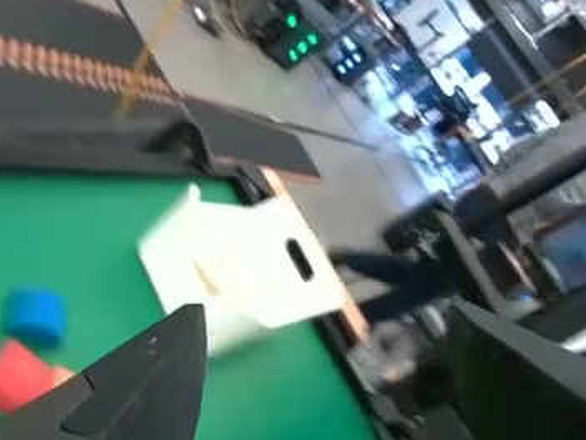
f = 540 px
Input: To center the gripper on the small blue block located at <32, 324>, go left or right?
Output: Left
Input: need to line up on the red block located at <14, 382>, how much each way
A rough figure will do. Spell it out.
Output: Left: six inches, then down: five inches
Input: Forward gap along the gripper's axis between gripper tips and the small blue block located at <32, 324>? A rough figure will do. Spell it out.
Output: Eight inches
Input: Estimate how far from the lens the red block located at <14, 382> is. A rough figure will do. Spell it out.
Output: Twelve inches
